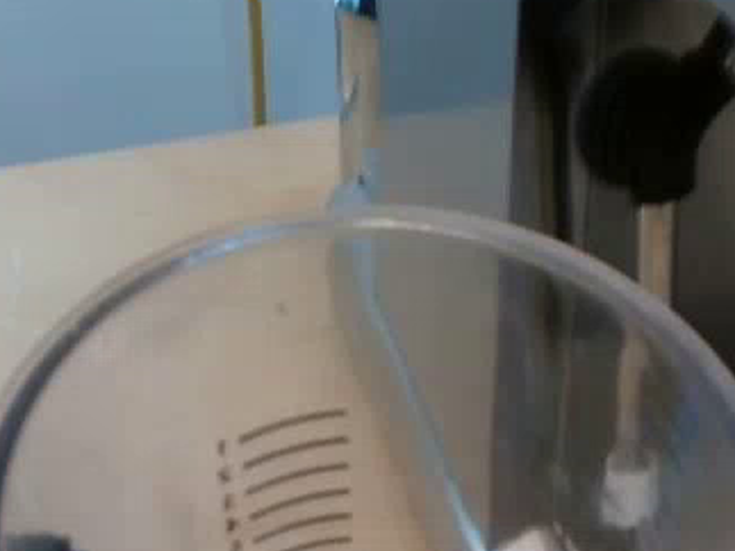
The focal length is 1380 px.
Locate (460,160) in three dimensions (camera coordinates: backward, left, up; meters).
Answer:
(-0.329, -0.022, 0.027)

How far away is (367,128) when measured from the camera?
1.657 ft

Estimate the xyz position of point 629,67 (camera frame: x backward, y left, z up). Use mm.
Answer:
(-263, -49, 39)

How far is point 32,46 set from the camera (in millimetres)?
1063

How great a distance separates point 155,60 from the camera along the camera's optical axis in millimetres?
1095

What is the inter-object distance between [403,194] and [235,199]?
0.207m

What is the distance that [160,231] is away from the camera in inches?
22.12

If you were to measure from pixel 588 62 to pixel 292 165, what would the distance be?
1.096 feet

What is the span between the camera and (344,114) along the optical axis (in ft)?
1.757

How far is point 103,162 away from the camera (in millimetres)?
605

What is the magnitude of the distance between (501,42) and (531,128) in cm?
1.9

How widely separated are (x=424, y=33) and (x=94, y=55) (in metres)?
0.779

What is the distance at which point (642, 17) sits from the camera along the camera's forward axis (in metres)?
0.264

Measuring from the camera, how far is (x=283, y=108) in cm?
115.0

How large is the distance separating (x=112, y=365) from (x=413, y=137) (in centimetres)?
28.3

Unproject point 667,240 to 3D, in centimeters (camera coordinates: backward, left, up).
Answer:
(-27.8, -6.0, 0.7)

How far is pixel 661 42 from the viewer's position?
10.35 inches
